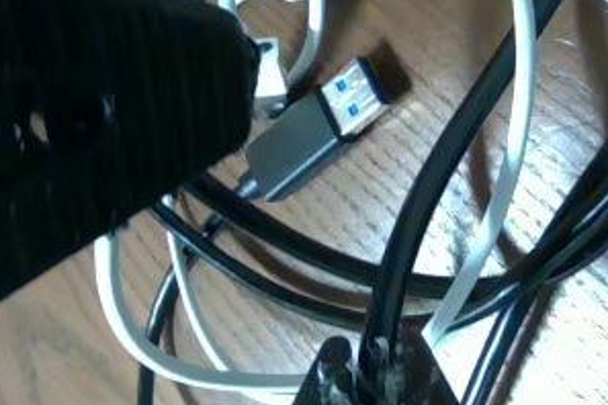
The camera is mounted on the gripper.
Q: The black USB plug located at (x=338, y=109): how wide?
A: Around 1.4 cm.
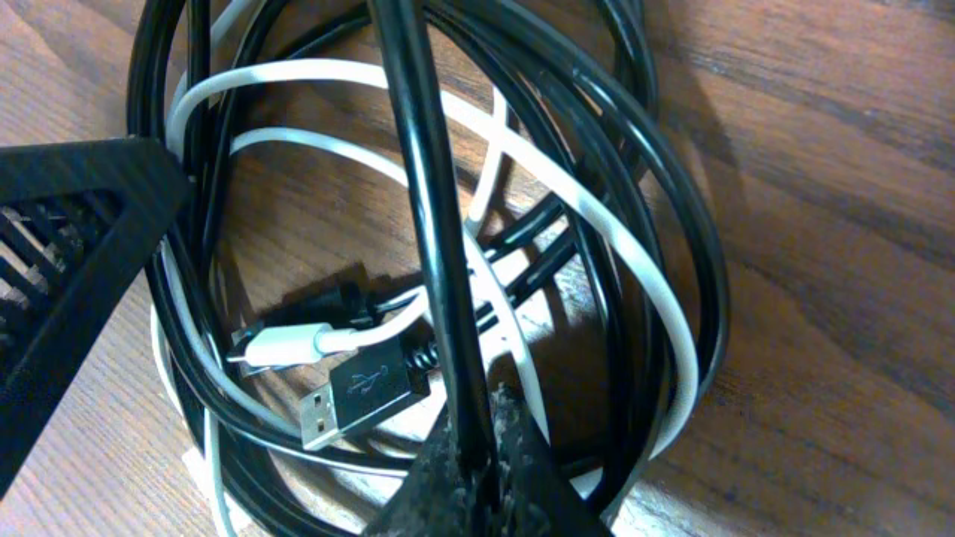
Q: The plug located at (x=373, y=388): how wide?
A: Around 1.6 cm.
